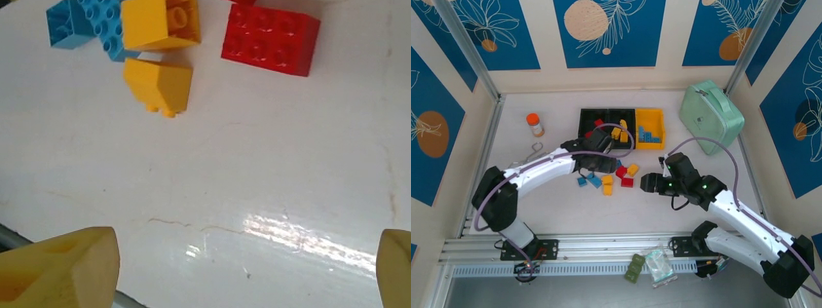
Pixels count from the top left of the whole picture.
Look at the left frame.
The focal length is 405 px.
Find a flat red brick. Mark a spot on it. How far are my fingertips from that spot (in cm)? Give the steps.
Where the fingertips would meet: at (248, 247), depth: about 9.4 cm
Flat red brick: at (269, 38), depth: about 21.4 cm
Ahead = object depth - fingertip depth = 21.4 - 9.4 = 12.0 cm
Right of the fingertips: about 1.3 cm
Down from the fingertips: about -6.8 cm
Distance = sqrt(ahead^2 + right^2 + down^2) = sqrt(12.0^2 + 1.3^2 + (-6.8)^2) = 13.9 cm
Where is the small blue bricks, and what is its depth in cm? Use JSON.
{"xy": [89, 11], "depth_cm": 29.5}
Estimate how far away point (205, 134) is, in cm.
26.2
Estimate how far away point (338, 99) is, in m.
0.213
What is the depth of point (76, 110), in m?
0.338
